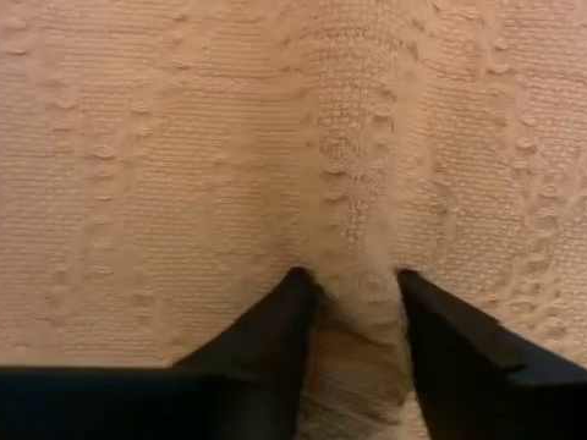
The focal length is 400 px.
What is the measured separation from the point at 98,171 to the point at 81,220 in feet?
0.042

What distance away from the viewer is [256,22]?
90 mm

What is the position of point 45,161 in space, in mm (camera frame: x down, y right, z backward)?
(-14, -58, -94)

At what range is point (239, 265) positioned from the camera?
99 mm

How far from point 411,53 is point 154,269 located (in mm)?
80

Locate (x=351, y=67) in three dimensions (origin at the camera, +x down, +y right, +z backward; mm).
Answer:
(-35, 13, -90)

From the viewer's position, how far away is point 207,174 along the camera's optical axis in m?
0.096

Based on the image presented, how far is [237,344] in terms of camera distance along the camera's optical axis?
6.6cm

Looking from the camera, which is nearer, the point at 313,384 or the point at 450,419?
the point at 450,419

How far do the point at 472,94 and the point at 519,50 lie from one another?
15mm

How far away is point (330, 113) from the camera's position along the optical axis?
3.60 inches

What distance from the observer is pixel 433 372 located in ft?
0.259

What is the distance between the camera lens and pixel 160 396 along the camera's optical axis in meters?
0.035

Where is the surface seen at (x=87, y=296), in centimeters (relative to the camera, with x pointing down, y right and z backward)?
(1.9, -5.1, -9.8)

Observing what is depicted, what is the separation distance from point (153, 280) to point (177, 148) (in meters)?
0.033

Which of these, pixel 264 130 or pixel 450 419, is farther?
pixel 264 130

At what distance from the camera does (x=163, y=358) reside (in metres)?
0.101

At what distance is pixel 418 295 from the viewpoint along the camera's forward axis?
0.087 metres

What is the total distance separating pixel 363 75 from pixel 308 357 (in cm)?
7.0

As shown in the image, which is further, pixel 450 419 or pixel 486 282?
pixel 486 282

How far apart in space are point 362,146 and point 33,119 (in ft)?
0.249
